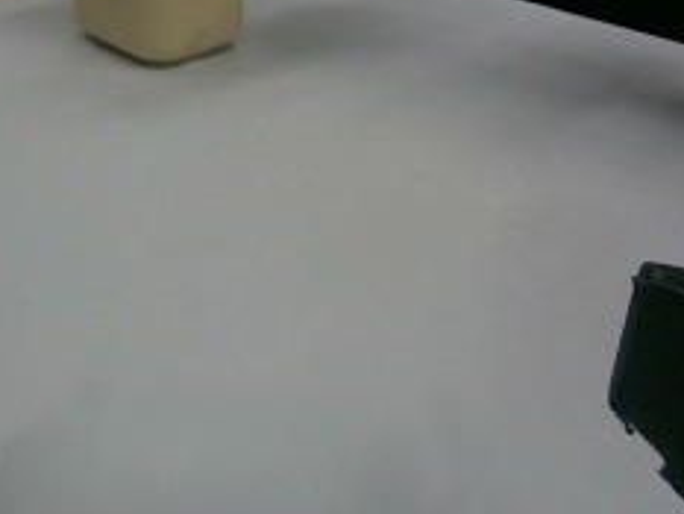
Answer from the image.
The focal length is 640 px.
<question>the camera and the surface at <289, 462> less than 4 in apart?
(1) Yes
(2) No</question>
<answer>2</answer>
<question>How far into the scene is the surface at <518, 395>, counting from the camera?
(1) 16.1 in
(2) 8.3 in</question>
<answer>2</answer>
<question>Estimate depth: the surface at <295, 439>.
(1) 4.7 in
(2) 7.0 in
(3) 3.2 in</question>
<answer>2</answer>
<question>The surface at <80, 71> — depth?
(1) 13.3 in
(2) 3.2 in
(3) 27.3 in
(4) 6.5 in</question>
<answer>1</answer>
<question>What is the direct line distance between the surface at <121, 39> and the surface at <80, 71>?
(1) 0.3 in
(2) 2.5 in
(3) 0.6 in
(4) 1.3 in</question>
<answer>4</answer>
